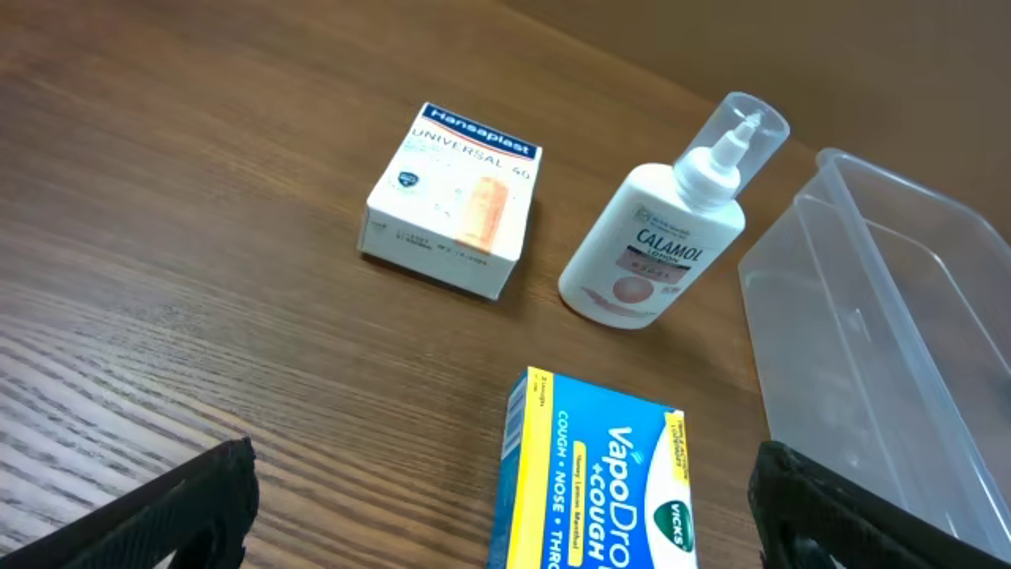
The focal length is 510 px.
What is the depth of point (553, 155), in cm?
40.0
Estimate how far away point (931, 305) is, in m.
0.35
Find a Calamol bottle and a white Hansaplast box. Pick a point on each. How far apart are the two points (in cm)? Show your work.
Calamol bottle: at (664, 237), depth ~ 24.4 cm
White Hansaplast box: at (454, 196), depth ~ 26.9 cm
Difference in the image plane ~ 10.5 cm
Depth difference = 26.9 - 24.4 = 2.5 cm
Straight-line distance = sqrt(difference in the image plane**2 + depth difference**2) = sqrt(10.5**2 + 2.5**2) = 10.8 cm
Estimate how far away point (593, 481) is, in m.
0.20
